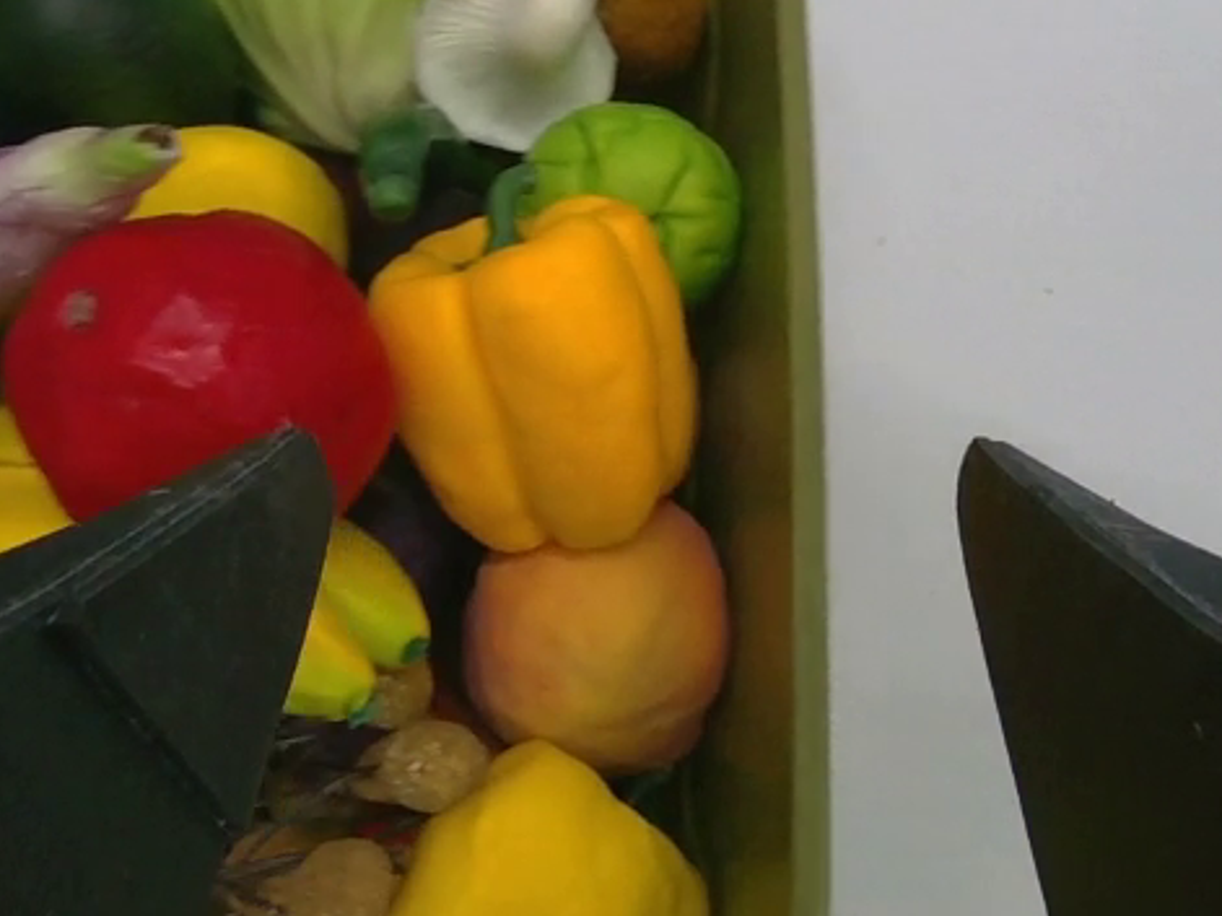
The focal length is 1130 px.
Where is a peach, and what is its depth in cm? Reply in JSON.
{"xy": [598, 644], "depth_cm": 27.5}
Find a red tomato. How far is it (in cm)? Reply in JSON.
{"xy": [198, 359], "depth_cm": 20.3}
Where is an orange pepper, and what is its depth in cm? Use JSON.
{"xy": [548, 359], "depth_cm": 24.7}
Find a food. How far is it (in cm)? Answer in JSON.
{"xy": [338, 343], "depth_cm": 22.2}
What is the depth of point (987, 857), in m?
0.395
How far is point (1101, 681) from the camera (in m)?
0.098
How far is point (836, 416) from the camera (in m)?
0.451
